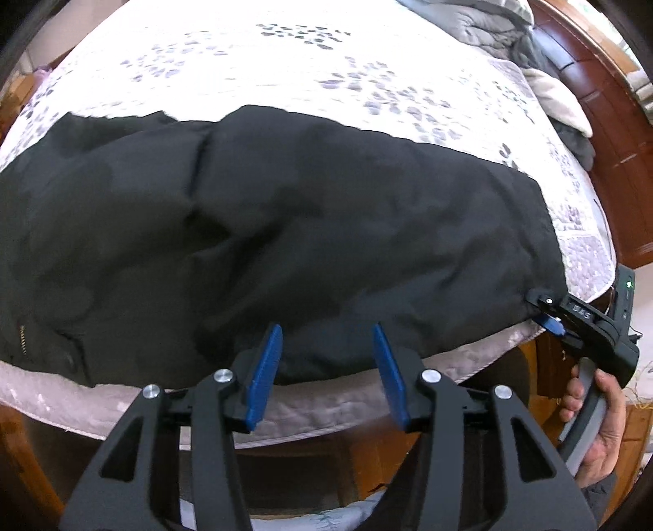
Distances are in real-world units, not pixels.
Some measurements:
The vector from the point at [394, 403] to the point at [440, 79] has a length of 52.1 cm.
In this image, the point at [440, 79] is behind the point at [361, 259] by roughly 18.6 cm.
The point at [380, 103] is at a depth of 26.2 cm.
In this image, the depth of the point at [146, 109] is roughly 18.5 cm.
